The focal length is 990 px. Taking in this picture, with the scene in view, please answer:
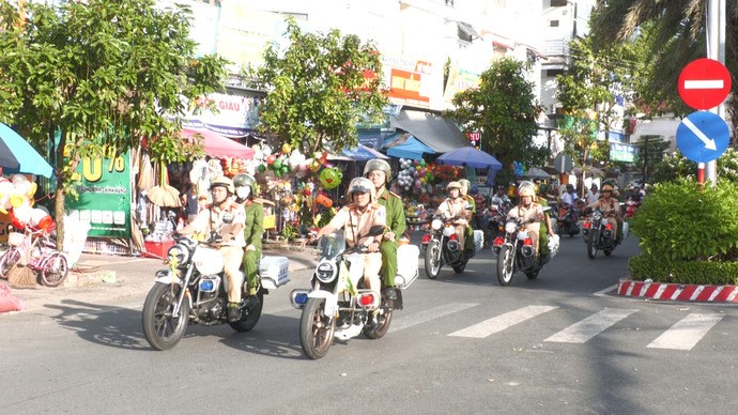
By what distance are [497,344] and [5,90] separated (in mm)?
7697

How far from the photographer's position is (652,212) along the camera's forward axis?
564 inches

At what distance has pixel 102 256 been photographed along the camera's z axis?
1944cm

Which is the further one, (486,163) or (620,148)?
(620,148)

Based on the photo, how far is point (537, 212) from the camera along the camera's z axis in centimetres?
1667

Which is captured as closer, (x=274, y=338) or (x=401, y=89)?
(x=274, y=338)

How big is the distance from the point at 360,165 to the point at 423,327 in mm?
19268

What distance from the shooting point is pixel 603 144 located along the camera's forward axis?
48469 mm

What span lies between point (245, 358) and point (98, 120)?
633cm

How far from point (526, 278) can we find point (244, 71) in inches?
386

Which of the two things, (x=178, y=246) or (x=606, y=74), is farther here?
(x=606, y=74)

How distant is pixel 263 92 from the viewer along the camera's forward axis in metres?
25.7

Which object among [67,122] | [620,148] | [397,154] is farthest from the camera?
[620,148]

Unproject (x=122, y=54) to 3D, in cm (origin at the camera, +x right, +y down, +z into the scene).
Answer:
(-347, -216, 1394)

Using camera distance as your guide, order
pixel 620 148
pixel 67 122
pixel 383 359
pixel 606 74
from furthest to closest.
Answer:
pixel 620 148
pixel 606 74
pixel 67 122
pixel 383 359

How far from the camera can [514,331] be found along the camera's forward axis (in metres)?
10.8

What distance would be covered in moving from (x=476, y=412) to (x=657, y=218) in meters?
8.36

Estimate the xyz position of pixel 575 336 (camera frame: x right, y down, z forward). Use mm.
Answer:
(2180, 1357, 10430)

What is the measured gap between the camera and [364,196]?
975 cm

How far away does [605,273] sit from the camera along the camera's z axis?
18281mm

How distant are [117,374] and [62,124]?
7099 millimetres

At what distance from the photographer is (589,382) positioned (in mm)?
7887

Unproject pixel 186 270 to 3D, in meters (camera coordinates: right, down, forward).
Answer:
(-1.67, 0.57, 9.05)
